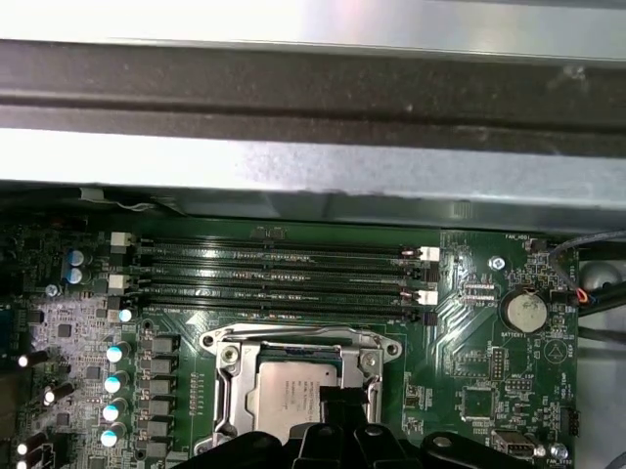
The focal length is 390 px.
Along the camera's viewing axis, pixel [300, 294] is 19.6 cm out.
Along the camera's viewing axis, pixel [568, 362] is 19.8 cm out.
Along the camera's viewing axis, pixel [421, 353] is 19.8 cm out.
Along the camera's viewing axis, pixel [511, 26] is 21.9 cm out.
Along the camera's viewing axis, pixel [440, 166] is 5.2 cm out.
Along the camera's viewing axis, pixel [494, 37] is 21.9 cm out.
